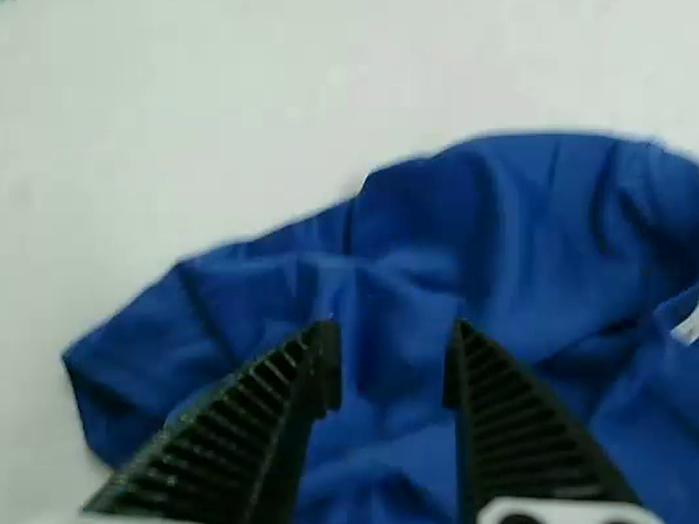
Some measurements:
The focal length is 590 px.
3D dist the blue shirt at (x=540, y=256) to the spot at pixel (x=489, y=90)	9.5 cm
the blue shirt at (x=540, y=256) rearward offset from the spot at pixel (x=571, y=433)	17.6 cm
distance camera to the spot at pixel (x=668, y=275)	25.6 cm
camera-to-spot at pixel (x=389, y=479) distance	23.8 cm
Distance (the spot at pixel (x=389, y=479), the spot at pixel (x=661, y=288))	14.2 cm
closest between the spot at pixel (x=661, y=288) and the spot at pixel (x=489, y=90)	the spot at pixel (x=661, y=288)
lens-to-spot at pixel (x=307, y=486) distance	23.7 cm
